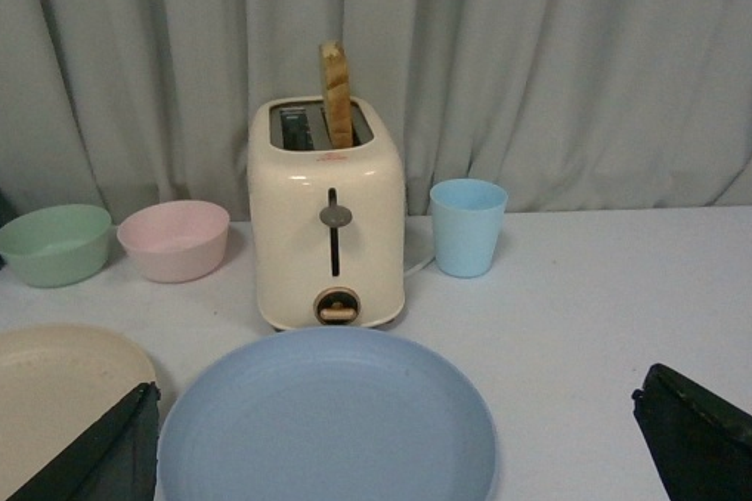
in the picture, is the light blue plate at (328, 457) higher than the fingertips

Nope.

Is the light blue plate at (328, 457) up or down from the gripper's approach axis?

Down.

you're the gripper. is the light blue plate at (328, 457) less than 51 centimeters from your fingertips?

Yep.

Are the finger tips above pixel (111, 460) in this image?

Yep.

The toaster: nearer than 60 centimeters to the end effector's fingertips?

Yep.

